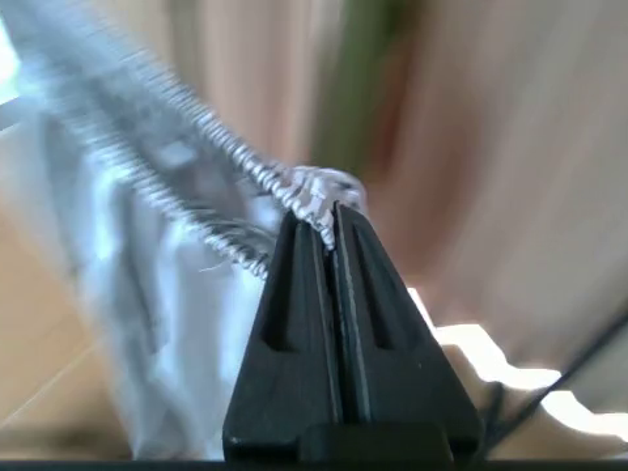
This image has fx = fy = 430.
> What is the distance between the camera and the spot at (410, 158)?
83.7 cm.
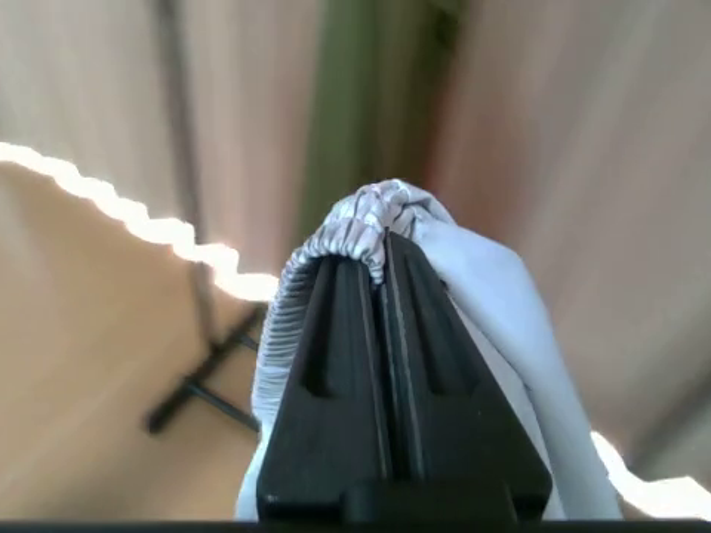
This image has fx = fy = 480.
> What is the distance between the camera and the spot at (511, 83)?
64.2 cm.
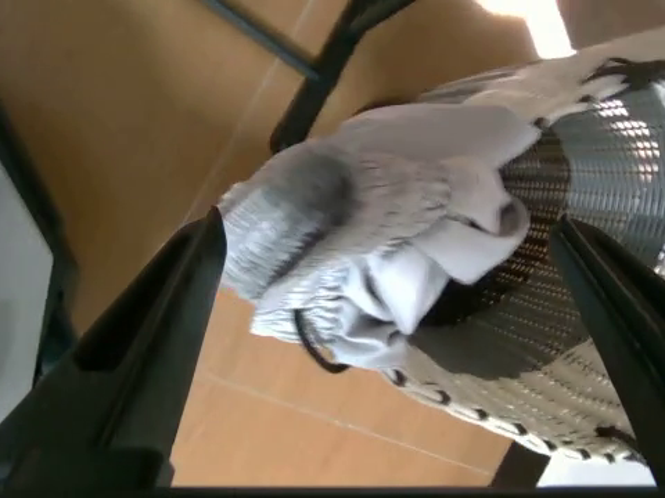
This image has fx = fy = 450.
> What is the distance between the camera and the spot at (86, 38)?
51.9 cm.
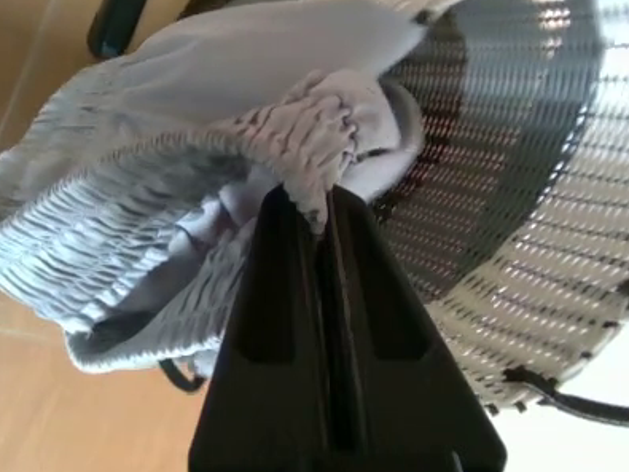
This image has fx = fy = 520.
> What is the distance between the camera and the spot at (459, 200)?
62.7 cm.
